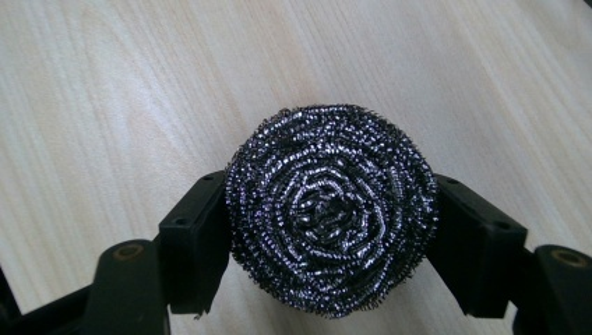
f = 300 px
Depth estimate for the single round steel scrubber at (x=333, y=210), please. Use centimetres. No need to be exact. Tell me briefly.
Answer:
Depth: 7 centimetres.
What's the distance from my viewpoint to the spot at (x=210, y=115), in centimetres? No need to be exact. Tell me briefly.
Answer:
Somewhere near 12 centimetres.
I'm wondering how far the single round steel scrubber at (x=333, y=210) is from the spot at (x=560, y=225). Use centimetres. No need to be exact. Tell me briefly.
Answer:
They're about 10 centimetres apart.
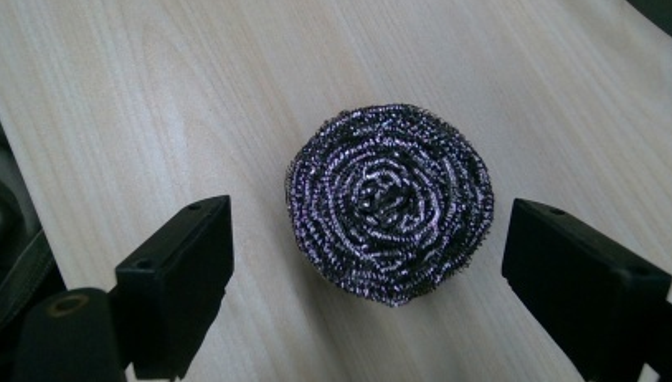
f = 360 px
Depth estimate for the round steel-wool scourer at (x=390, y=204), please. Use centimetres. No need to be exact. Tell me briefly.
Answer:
Depth: 10 centimetres.
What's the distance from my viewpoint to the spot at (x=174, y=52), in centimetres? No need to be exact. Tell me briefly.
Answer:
Somewhere near 14 centimetres.
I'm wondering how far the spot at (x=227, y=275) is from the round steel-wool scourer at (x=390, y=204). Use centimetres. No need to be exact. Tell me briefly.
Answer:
They're about 5 centimetres apart.
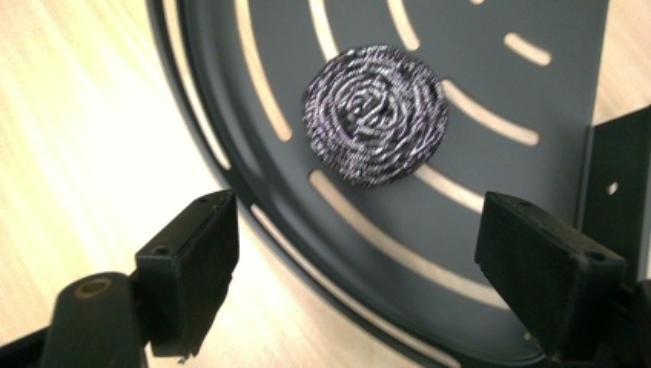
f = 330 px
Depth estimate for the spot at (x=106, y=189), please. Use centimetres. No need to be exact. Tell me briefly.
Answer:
Depth: 18 centimetres.
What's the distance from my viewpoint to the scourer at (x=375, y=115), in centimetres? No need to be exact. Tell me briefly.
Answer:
Somewhere near 13 centimetres.
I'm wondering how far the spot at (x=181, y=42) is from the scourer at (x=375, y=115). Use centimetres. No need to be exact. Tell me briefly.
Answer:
They're about 12 centimetres apart.
